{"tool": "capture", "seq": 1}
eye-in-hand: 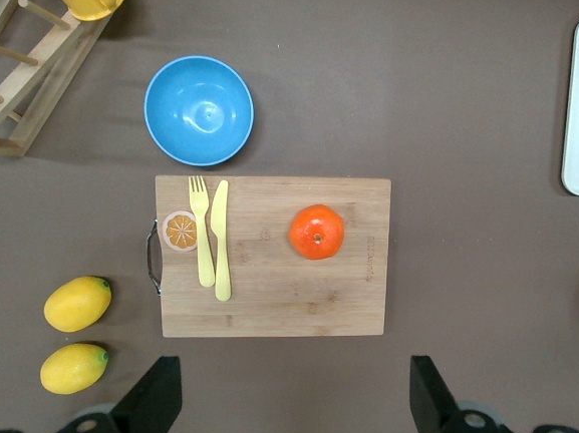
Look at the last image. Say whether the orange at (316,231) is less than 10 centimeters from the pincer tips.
no
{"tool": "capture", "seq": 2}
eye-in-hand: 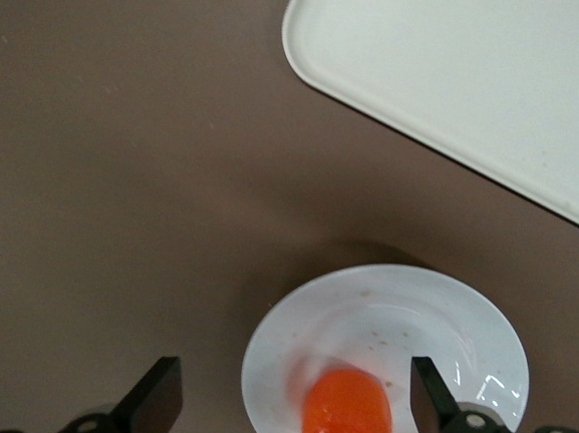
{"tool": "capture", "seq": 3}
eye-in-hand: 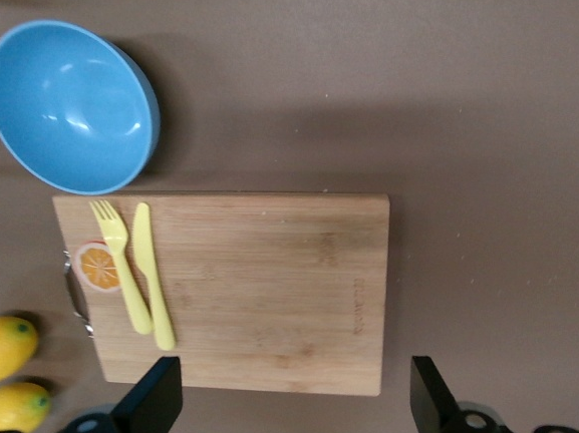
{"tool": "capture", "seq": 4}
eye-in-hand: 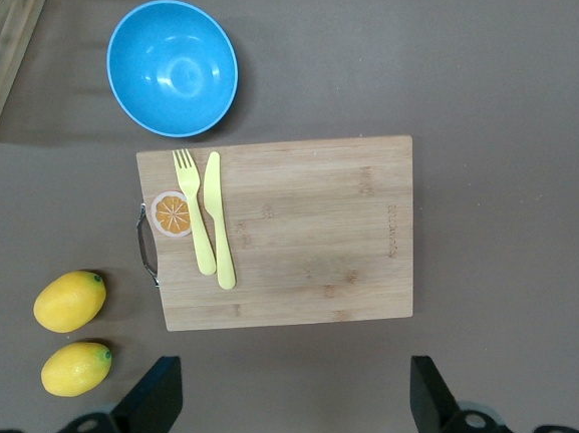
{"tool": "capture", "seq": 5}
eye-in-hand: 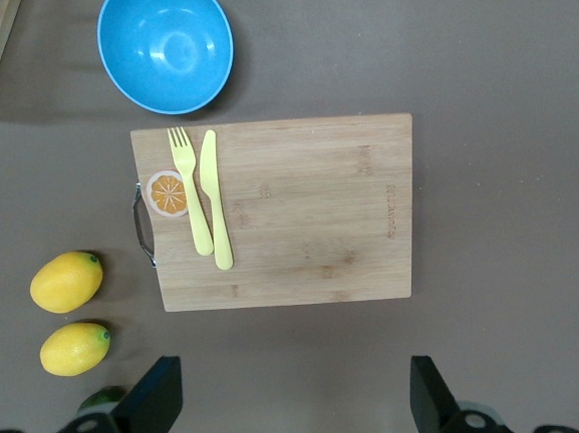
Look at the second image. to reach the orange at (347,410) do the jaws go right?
yes
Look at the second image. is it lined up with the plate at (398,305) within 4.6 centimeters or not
no
